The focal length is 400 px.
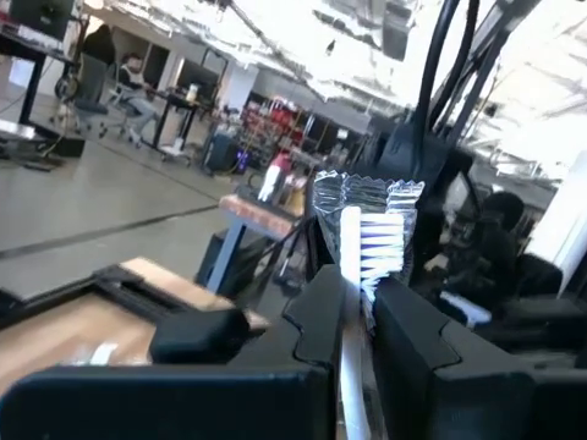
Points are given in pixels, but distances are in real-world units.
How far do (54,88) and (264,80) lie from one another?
2.421m

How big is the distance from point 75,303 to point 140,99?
17.594 feet

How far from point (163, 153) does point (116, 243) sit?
113.33 inches

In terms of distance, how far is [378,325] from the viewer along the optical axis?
3.56 inches

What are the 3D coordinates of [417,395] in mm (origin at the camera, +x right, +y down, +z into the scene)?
(21, 30, 67)

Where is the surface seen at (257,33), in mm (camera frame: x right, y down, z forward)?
(-466, -2442, 5225)

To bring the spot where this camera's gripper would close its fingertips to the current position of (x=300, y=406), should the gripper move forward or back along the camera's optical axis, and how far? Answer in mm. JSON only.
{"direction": "back", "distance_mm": 73}

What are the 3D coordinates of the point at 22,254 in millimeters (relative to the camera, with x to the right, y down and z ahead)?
(-1563, 202, 2365)

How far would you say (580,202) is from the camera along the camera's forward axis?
13.514 feet

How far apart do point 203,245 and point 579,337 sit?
364.4 centimetres

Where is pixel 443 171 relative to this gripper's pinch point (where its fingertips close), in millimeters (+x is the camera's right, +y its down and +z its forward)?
(72, -49, 121)

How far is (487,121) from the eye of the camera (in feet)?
15.588

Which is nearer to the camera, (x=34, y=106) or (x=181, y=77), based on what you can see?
(x=34, y=106)

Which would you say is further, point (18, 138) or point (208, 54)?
point (208, 54)

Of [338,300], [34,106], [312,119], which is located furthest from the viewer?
[312,119]

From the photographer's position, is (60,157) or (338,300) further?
(60,157)

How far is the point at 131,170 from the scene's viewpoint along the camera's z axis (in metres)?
4.983

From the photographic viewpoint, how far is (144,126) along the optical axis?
5.424 meters

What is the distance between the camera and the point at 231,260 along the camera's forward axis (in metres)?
1.826

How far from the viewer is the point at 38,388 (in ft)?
0.118

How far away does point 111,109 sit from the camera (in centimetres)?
535.4

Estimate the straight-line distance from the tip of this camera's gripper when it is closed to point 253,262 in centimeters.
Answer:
244.3

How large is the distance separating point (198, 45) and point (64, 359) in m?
5.567

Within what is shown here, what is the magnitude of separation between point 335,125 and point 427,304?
514.5cm

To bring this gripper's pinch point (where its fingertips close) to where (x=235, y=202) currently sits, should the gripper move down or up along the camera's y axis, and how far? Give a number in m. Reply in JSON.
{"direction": "up", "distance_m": 0.097}

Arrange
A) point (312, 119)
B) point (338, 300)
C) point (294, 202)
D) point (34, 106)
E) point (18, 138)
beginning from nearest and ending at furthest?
point (338, 300) → point (294, 202) → point (18, 138) → point (34, 106) → point (312, 119)

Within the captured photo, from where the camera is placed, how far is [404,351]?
73 millimetres
